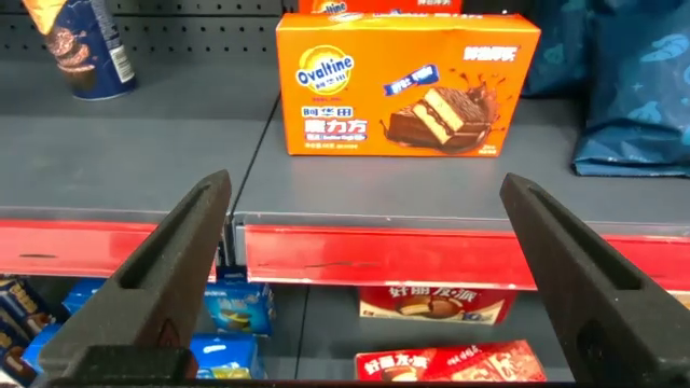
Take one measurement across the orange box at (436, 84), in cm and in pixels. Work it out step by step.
True size ~ 16.9 cm
Edges: (282, 83), (521, 86)
Size in the image = sqrt((521 - 282)**2 + (86 - 83)**2) = 239 px
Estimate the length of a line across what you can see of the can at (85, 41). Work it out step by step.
True size ~ 6.5 cm
Edges: (55, 56), (117, 27)
Size in the image = sqrt((117 - 55)**2 + (56 - 27)**2) = 68 px
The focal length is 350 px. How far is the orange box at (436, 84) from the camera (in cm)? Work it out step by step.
Depth = focal length * true size / size in the image = 350 * 16.9 / 239 = 24.7 cm
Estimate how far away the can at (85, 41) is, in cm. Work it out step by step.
Depth = focal length * true size / size in the image = 350 * 6.5 / 68 = 33.5 cm
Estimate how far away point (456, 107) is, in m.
0.26
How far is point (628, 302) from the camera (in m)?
0.07
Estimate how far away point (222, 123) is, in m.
0.33
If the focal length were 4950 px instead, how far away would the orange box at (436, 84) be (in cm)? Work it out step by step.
Depth = focal length * true size / size in the image = 4950 * 16.9 / 239 = 350.0 cm
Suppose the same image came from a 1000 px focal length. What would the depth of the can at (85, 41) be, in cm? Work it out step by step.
Depth = focal length * true size / size in the image = 1000 * 6.5 / 68 = 95.6 cm
